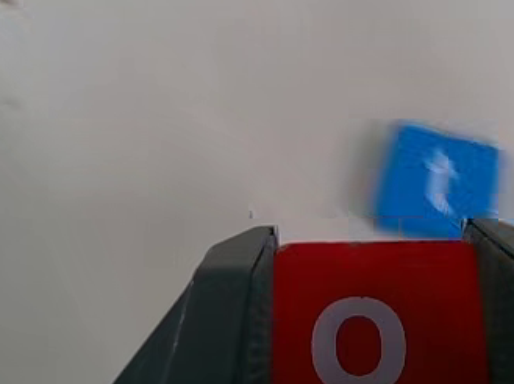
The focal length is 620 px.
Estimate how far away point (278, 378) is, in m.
0.086
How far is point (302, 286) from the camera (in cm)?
9.1
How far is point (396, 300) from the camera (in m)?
0.090
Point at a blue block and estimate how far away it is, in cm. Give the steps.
Pixel: (439, 177)
Edges: (384, 172), (494, 202)
Size in the image = √((494 − 384)² + (202 − 172)²) = 114 px
Actual size ≈ 3.5 cm
Distance from the camera = focal length × actual size / size in the image = 620 × 3.5 / 114 = 19.0 cm
